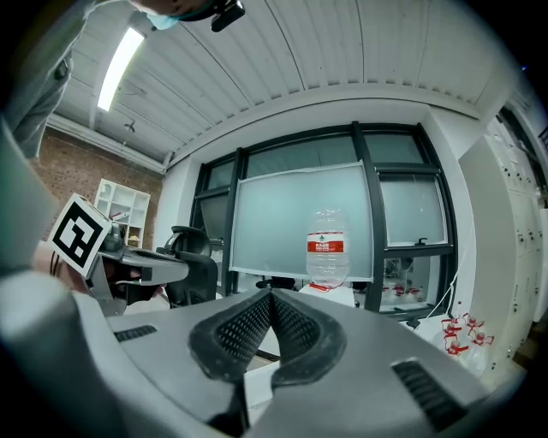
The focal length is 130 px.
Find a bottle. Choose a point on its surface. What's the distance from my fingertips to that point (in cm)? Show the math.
Where the fingertips would meet: at (265, 282), depth ~ 10.7 cm
Bottle: at (328, 260), depth ~ 57.6 cm
Forward = object depth - fingertip depth = 57.6 - 10.7 = 46.9 cm
Right of the fingertips ~ 27.0 cm
Down from the fingertips ~ 13.2 cm
Total distance = sqrt(forward**2 + right**2 + down**2) = sqrt(46.9**2 + 27.0**2 + 13.2**2) = 55.7 cm
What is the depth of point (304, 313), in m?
0.066
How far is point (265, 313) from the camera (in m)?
0.090
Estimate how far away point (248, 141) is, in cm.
168.1
